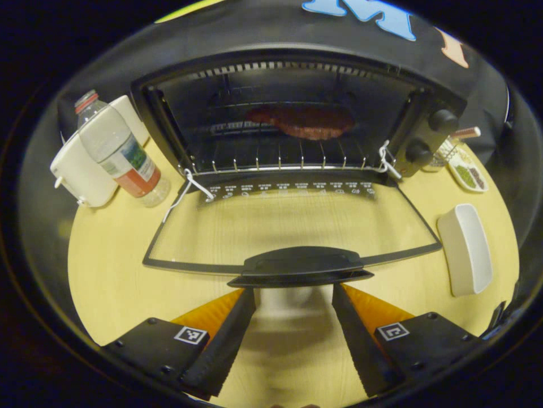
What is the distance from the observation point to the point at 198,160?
21.8cm

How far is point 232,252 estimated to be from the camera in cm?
18.7

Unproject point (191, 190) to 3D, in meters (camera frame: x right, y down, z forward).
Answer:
(-0.107, -0.020, 0.224)

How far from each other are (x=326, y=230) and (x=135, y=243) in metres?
0.265

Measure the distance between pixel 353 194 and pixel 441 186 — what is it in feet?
0.666

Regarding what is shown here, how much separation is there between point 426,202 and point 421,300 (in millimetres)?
167

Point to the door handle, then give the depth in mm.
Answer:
(302, 265), 109 mm

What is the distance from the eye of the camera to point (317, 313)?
14.8 centimetres

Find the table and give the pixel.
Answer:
[107,283]

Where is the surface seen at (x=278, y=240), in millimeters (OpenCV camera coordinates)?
(7, 45, 192)

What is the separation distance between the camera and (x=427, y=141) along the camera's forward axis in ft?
0.490

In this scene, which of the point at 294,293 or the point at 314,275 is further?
the point at 294,293

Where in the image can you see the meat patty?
(302, 122)

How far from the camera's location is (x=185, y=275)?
180 mm

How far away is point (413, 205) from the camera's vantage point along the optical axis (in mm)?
196

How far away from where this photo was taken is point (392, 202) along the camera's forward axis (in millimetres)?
205

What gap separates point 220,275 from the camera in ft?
0.569

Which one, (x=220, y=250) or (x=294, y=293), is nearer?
(x=294, y=293)

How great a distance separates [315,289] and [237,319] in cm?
9.9

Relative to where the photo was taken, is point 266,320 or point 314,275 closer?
point 314,275
